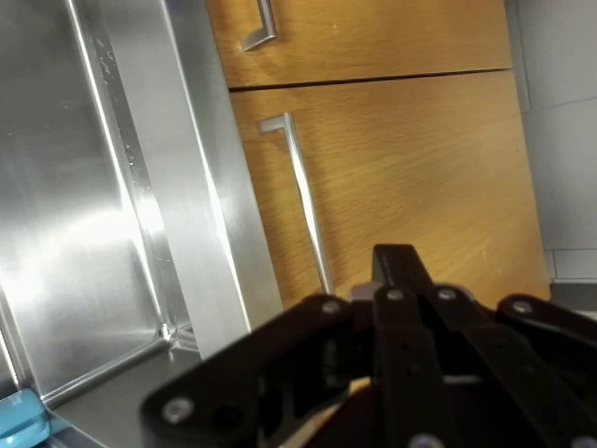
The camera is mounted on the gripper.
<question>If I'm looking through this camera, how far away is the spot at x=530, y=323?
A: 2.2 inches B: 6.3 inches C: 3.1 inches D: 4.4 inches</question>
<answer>D</answer>
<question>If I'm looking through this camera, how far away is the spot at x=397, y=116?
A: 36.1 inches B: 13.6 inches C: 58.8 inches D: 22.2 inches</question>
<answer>D</answer>
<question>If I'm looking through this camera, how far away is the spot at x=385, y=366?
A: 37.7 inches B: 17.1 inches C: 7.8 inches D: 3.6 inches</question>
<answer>D</answer>
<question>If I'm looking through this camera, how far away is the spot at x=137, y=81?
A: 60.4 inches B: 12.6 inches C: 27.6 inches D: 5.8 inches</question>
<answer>B</answer>
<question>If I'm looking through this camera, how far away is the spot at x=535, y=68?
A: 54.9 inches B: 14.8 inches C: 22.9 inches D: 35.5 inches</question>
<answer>D</answer>
